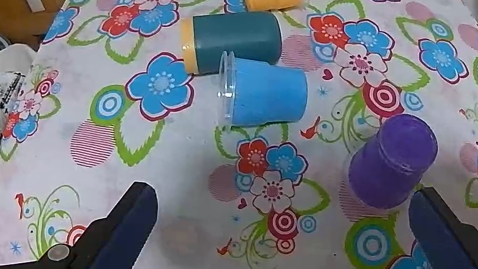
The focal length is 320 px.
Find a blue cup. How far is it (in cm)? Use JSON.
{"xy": [258, 92], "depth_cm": 29.0}
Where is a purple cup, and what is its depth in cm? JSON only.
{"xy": [383, 172], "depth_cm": 24.5}
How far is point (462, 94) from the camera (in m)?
0.380
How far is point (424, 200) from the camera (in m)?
0.096
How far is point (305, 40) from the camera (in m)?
0.413
